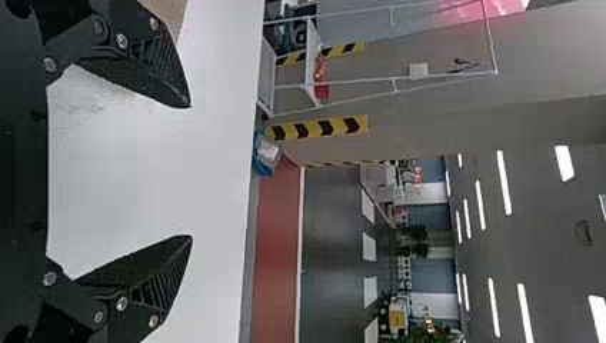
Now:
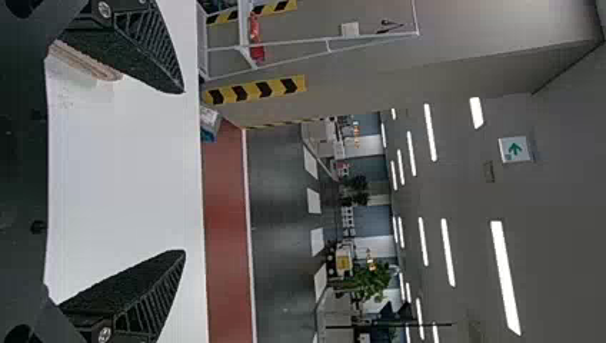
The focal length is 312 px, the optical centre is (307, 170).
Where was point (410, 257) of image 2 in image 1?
[477, 324]
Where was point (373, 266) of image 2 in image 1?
[432, 328]
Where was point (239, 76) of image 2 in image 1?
[302, 114]
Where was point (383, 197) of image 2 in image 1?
[445, 251]
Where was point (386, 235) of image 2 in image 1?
[448, 293]
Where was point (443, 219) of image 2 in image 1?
[521, 284]
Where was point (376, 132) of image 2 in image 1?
[440, 179]
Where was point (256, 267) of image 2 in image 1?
[303, 313]
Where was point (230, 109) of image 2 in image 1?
[291, 145]
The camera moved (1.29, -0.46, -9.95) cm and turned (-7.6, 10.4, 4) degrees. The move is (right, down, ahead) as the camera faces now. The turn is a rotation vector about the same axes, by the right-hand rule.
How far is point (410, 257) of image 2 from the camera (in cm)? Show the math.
Match in image 1: (477, 324)
Lens distortion: small
With the camera's turn undone = (477, 324) rotated by (7.6, -10.4, -4) degrees = (411, 257)
Parallax in x = 411 - 410 = 1 px, too small to triangulate
Estimated depth: about 971.9 cm
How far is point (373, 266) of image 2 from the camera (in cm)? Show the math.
Match in image 1: (432, 328)
Lens distortion: small
With the camera's turn undone = (432, 328) rotated by (7.6, -10.4, -4) degrees = (373, 266)
Parallax in x = 373 - 373 = 0 px, too small to triangulate
Estimated depth: about 924.6 cm
